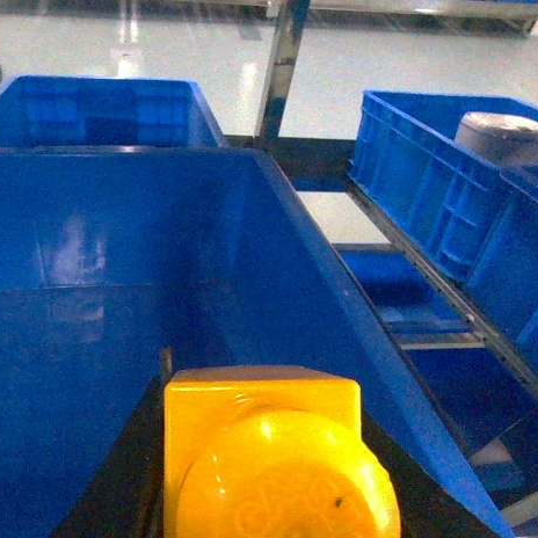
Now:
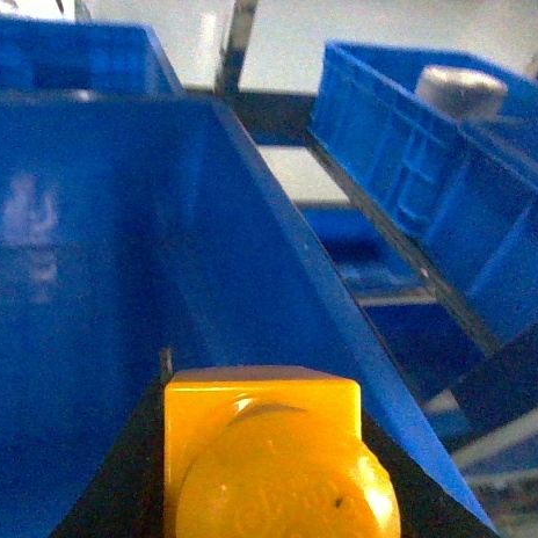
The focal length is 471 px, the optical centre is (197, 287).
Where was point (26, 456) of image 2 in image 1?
[71, 490]
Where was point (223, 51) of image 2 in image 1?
[263, 102]
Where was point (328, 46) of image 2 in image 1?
[366, 95]
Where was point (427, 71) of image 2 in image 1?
[467, 117]
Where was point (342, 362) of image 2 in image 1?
[382, 405]
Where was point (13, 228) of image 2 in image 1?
[65, 272]
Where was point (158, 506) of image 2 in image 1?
on the gripper
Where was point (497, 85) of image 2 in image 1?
out of view
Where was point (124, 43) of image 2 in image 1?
[170, 96]
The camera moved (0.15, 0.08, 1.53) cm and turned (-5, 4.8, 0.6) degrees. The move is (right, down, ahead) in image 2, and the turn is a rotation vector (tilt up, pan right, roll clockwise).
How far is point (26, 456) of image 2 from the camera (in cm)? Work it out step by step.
Same point in image 1: (71, 490)
Lens distortion: small
Corrected for the turn = (71, 490) rotated by (5, -4.8, -0.6) degrees = (35, 449)
Disparity in x = 35 - 26 = 9 px, too small to triangulate
Depth by eye ≈ 36.2 cm
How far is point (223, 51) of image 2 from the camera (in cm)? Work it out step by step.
Same point in image 1: (263, 102)
Lens distortion: small
Corrected for the turn = (263, 102) rotated by (5, -4.8, -0.6) degrees = (223, 54)
Disparity in y = 54 - 51 = 3 px, too small to triangulate
Depth by eye ≈ 79.5 cm
